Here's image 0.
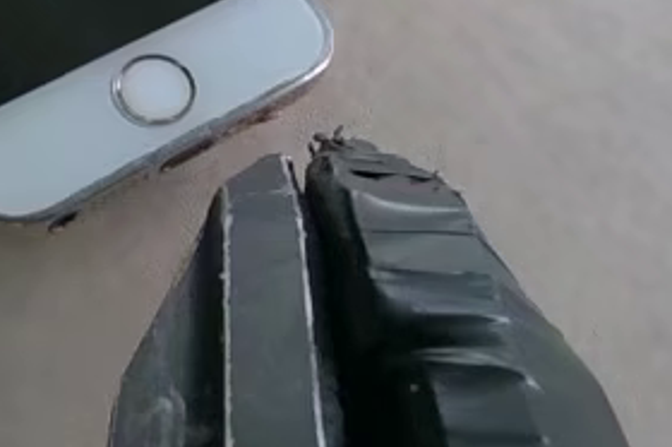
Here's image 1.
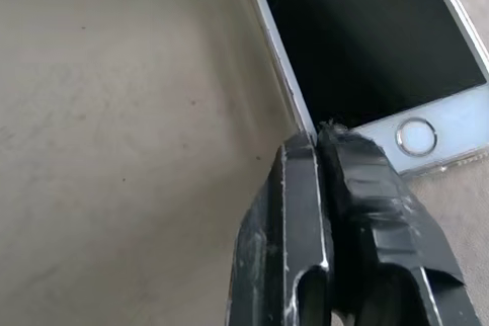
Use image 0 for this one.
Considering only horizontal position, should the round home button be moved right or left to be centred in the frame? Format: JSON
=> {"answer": "right"}
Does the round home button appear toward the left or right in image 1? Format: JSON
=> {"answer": "right"}
